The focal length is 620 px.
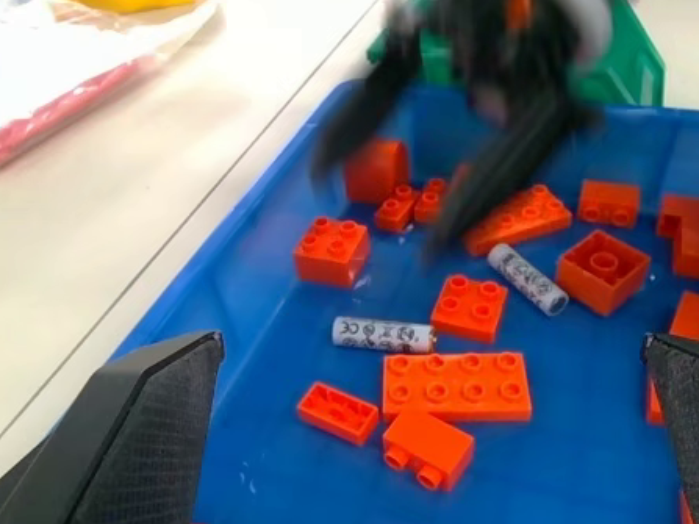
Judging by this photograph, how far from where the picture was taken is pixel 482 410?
242 millimetres

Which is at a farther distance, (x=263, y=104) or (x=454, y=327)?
(x=263, y=104)

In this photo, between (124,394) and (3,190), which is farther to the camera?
(3,190)

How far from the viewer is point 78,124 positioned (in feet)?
1.665

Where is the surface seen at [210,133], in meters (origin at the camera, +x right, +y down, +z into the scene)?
(-0.105, -0.096, 0.475)

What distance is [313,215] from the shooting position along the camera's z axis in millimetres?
339

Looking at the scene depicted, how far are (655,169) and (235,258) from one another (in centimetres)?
22.8

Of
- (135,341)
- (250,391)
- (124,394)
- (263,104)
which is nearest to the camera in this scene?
(124,394)

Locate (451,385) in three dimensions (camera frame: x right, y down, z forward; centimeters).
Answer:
(4.2, 5.2, 25.3)

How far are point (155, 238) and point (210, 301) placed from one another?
135mm

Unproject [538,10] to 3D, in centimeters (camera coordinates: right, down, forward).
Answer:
(6.3, -8.4, 20.8)

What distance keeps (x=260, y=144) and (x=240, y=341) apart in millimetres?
212

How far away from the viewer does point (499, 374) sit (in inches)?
10.00

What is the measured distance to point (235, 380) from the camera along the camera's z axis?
0.277 m

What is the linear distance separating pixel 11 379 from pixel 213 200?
0.519 feet

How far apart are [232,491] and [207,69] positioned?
429mm

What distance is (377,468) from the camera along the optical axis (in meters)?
0.236

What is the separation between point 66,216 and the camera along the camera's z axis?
0.409 meters

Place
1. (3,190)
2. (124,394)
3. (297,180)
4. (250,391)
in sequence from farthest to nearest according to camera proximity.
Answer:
1. (3,190)
2. (297,180)
3. (250,391)
4. (124,394)

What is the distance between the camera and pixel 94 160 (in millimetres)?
463

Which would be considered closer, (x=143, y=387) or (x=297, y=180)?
(x=143, y=387)

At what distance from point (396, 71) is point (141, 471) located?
236 mm

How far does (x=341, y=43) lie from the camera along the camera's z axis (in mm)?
583
